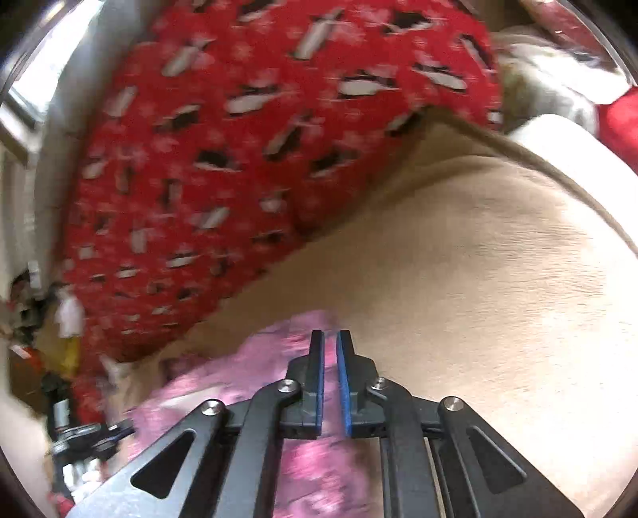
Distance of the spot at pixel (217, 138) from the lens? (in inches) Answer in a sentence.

Relative to the camera, the spot at pixel (217, 138) sits at a depth of 6.8 in.

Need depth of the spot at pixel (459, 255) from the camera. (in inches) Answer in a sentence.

The estimated depth of the spot at pixel (459, 255) from the camera is 4.8 in.

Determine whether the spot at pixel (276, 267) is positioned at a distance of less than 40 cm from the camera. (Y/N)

Y

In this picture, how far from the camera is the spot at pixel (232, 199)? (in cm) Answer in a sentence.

The camera sees the spot at pixel (232, 199) at a depth of 22.1 cm.

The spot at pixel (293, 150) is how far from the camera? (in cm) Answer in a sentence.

Seen from the camera, the spot at pixel (293, 150) lies at a depth of 19.3 cm.

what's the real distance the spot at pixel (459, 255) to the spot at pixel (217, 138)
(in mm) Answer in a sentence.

The spot at pixel (217, 138) lies at a distance from the spot at pixel (459, 255) of about 203 mm.

